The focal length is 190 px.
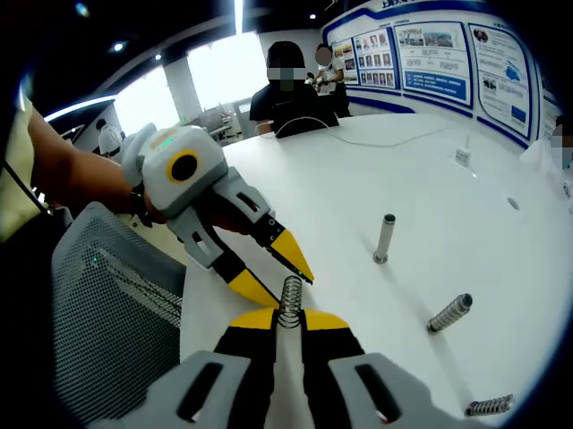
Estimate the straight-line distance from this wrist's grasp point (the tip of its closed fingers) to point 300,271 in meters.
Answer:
0.04

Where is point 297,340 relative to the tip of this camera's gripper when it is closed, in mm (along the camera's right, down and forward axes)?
(3, 42, 14)

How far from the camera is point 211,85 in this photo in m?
3.26

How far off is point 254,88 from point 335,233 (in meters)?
4.68

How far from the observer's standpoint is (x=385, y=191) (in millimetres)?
269

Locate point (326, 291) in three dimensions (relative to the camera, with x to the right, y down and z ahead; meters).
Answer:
(0.035, 0.069, 0.171)

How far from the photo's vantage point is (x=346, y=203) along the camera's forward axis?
10.43 inches

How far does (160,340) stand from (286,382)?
0.22m

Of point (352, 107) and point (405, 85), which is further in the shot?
point (352, 107)

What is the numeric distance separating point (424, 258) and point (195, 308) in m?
0.26

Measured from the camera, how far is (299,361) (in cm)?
12.4

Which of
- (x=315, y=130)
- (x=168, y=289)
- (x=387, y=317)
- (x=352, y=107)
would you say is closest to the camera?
(x=387, y=317)

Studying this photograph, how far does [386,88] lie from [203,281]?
134.76 inches

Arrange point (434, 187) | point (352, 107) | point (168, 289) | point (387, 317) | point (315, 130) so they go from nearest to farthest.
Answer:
point (387, 317), point (168, 289), point (434, 187), point (315, 130), point (352, 107)

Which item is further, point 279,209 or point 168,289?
point 279,209

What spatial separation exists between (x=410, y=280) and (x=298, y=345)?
0.411 feet

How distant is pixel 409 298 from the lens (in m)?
0.14

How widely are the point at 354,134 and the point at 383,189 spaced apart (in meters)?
0.30

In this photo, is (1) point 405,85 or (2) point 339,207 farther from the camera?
(1) point 405,85

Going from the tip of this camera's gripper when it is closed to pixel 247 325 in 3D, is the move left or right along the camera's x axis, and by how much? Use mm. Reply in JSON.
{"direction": "left", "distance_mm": 24}

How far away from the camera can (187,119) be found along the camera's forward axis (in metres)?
3.61

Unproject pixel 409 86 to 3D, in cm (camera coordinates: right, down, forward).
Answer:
(166.6, -187.5, 170.8)

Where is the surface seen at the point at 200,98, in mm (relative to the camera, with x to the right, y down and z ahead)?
(-2090, -2885, 3396)

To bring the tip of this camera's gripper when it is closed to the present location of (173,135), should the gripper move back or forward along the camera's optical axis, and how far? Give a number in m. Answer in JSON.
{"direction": "back", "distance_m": 0.018}

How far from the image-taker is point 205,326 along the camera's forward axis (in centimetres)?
16.0

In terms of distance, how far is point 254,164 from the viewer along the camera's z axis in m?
0.45

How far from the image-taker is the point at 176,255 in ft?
4.79
